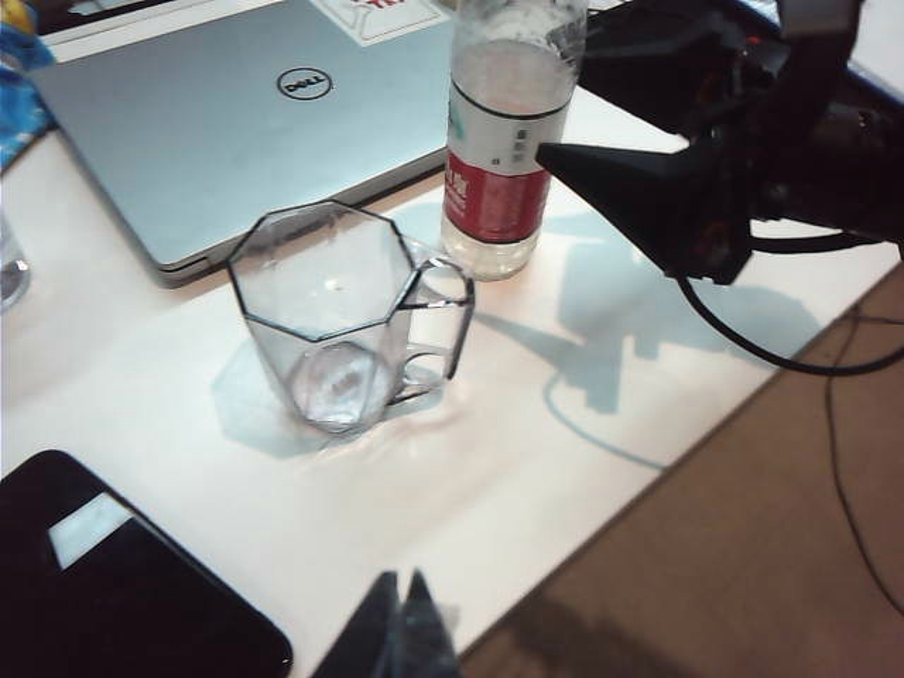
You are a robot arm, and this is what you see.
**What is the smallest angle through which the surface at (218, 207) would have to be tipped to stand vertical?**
90 deg

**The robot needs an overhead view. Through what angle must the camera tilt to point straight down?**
35 deg

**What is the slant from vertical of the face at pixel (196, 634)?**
89 deg

